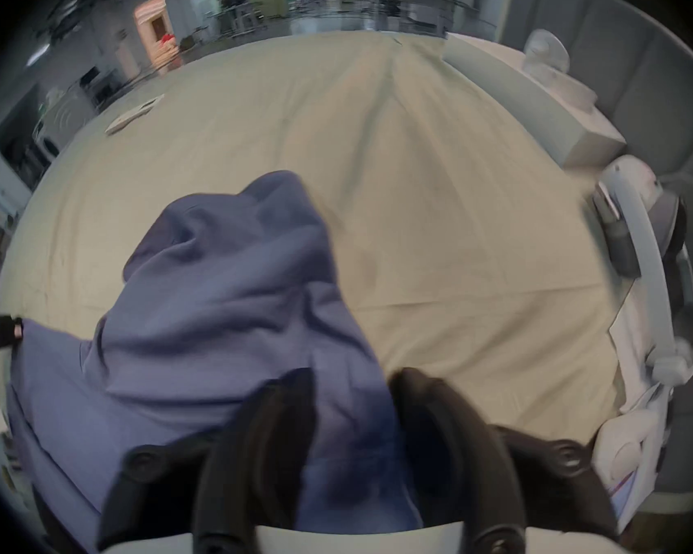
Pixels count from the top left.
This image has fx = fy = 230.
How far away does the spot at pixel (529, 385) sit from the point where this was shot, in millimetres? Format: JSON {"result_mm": 87}
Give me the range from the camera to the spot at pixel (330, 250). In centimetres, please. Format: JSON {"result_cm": 11.4}
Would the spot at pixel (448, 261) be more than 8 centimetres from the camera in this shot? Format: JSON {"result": true}
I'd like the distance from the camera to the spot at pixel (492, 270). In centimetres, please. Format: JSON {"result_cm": 11.1}
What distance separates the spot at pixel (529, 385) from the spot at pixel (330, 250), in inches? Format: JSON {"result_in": 5.0}
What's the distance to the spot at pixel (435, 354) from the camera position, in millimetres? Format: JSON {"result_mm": 96}
